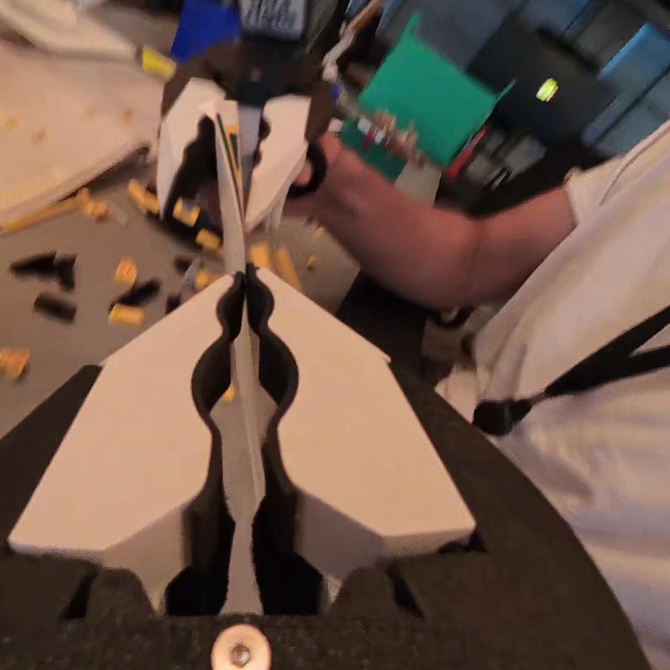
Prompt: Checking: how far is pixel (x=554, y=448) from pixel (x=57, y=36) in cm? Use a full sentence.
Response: Measured point to point, pixel (x=554, y=448) and pixel (x=57, y=36) are 75.2 cm apart.

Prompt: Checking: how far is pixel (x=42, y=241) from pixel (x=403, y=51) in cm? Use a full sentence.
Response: Measured point to point, pixel (x=42, y=241) and pixel (x=403, y=51) are 166.1 cm apart.

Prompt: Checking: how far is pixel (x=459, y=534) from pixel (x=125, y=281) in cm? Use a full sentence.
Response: Measured point to point, pixel (x=459, y=534) and pixel (x=125, y=281) are 33.4 cm apart.

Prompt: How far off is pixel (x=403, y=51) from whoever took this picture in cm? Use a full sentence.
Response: Measured from the camera, pixel (x=403, y=51) is 166.5 cm away.

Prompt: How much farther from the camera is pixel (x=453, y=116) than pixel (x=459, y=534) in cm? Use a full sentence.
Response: Pixel (x=453, y=116) is farther from the camera than pixel (x=459, y=534) by 163.0 cm.

